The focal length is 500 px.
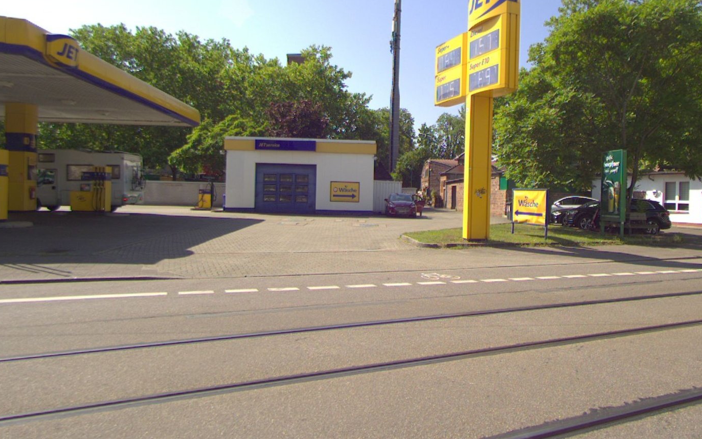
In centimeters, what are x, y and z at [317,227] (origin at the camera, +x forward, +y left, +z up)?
(2002, 130, -30)

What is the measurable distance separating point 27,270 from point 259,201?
22598 mm

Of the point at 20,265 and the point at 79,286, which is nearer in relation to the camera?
the point at 79,286

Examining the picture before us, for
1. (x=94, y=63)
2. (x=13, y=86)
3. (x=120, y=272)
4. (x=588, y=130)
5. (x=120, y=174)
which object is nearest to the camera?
(x=120, y=272)

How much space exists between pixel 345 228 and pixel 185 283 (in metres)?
11.5

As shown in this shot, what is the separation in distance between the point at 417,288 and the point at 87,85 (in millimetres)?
16197

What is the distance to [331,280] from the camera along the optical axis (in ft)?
30.4

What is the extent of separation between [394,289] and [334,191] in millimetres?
23654

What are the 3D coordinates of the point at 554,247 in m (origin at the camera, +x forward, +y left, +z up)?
(15.40, -6.33, -0.83)

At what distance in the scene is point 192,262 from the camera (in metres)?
10.9

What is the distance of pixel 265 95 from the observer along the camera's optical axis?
1937 inches

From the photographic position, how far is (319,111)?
52725 millimetres

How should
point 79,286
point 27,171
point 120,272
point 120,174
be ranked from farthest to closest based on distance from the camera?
1. point 120,174
2. point 27,171
3. point 120,272
4. point 79,286

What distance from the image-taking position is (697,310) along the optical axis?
703cm

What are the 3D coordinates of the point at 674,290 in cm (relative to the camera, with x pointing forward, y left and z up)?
(852, -562, -119)

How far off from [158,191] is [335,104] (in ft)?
64.6

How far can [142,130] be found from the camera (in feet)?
188

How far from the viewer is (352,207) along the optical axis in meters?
31.6

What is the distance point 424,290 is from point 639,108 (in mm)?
20997

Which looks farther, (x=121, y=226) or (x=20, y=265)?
(x=121, y=226)

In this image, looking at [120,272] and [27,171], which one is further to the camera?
[27,171]

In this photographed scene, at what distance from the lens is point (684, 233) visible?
73.2ft

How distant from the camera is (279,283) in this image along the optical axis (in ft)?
28.3
